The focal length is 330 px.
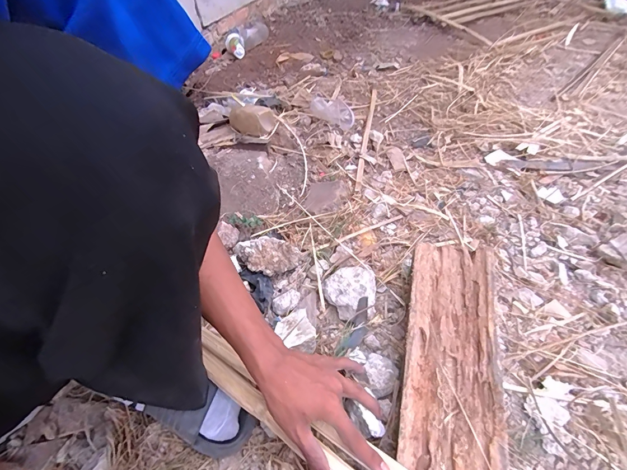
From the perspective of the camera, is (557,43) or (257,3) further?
(257,3)

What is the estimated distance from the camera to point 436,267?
18.93 inches

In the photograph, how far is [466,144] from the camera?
788 millimetres

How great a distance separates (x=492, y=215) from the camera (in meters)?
0.649

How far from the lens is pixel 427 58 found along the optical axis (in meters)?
1.222

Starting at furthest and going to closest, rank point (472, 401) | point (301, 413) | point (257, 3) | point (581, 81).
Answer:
point (257, 3)
point (581, 81)
point (472, 401)
point (301, 413)

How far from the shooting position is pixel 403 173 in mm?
744

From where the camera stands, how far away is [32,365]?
0.691 ft

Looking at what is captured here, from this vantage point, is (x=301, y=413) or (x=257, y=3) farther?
(x=257, y=3)

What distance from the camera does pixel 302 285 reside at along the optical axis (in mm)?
552

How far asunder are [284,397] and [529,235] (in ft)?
1.745

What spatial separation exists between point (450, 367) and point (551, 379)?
0.155 m

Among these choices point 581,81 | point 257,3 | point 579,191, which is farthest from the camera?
point 257,3

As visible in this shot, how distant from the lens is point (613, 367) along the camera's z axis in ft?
1.499

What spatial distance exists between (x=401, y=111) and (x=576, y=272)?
0.604 meters

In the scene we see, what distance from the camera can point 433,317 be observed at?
17.24 inches

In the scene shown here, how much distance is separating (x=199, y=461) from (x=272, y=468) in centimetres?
9.5

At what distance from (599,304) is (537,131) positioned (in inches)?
17.90

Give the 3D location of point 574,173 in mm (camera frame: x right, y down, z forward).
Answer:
(568, -135, 713)

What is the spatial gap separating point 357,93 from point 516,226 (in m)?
0.651

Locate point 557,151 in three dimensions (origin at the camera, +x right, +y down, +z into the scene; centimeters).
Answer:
(55.7, -19.0, 74.8)

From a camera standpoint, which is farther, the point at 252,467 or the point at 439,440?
the point at 252,467

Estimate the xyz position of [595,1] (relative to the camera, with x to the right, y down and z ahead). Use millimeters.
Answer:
(1319, -1094, 1531)
